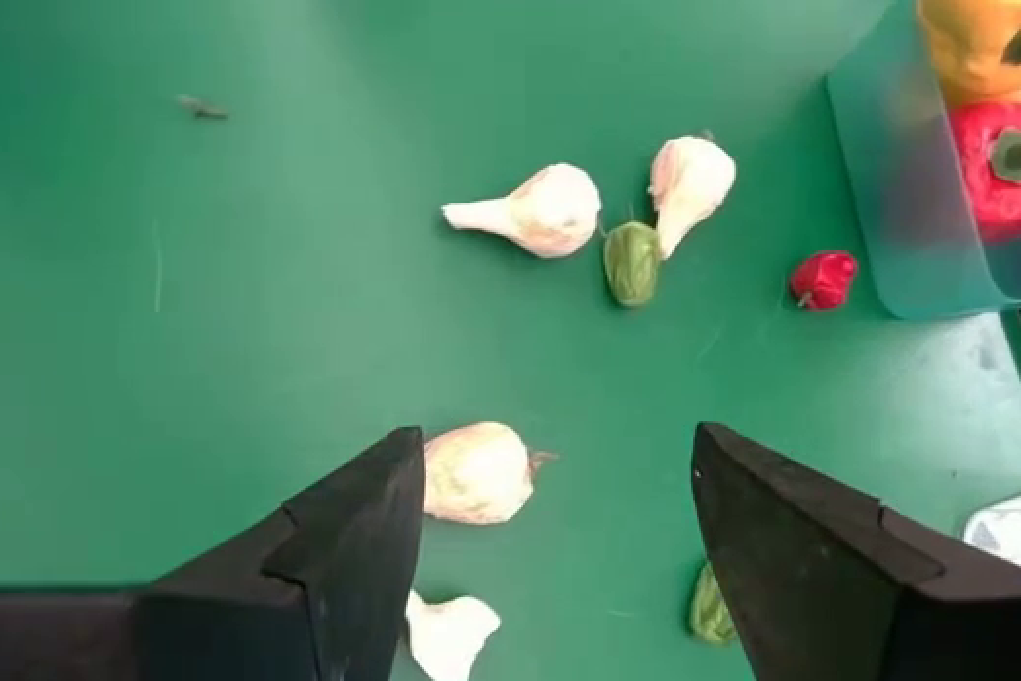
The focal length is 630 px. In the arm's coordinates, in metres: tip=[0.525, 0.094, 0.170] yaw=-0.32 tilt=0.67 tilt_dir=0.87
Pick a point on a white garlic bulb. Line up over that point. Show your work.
White garlic bulb: pixel (477, 471)
Spot straight below the gripper: (405, 491)
Gap right in the image ≈ 0.022 m
Gap up in the image ≈ 0.006 m
Image right, in the arm's axes = (cos(yaw), sin(yaw)) = (cos(-0.32), sin(-0.32)) = (0.949, -0.315)
Image up, in the arm's axes = (-sin(yaw), cos(yaw)) = (0.315, 0.949)
Move = gap right × image right + gap up × image up = 0.022 × (0.949, -0.315) + 0.006 × (0.315, 0.949) = (0.023, -0.001) m
New position = tip + move = (0.525, 0.094) + (0.023, -0.001) = (0.548, 0.093) m
Distance to move = √(0.023² + (-0.001)²) = 0.023 m
Lined up before the move (within 0.02 m)? 0.023 ≥ 0.02, so no
